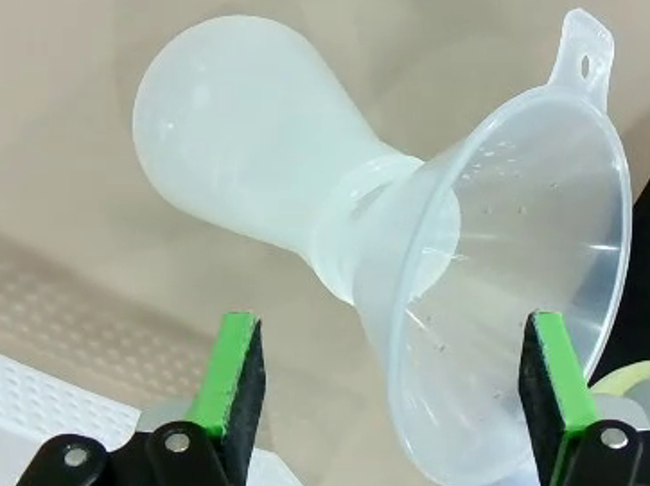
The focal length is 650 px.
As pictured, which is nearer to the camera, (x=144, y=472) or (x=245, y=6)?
(x=144, y=472)

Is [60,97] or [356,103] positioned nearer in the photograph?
[60,97]

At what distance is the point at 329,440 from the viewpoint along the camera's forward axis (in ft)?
1.457

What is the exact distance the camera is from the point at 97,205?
31.4 cm

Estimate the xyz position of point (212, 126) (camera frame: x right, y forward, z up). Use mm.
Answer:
(-55, 310, 56)

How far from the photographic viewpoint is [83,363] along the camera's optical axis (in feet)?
1.124

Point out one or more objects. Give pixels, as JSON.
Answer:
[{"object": "clear funnel", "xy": [527, 260]}, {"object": "translucent conical flask", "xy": [239, 144]}]

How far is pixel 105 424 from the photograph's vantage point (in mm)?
324

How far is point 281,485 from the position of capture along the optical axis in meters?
0.379

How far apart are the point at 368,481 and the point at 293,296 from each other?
18.8 centimetres

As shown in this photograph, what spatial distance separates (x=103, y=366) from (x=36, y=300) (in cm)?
5.6

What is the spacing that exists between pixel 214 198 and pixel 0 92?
11.6cm

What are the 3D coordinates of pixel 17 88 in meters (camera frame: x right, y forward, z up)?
(-0.146, 0.275, 0.069)

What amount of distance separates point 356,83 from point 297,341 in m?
0.161

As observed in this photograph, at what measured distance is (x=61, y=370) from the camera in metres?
0.338

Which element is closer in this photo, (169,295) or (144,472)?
(144,472)

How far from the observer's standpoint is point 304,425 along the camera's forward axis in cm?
42.8

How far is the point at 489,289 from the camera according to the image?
195mm
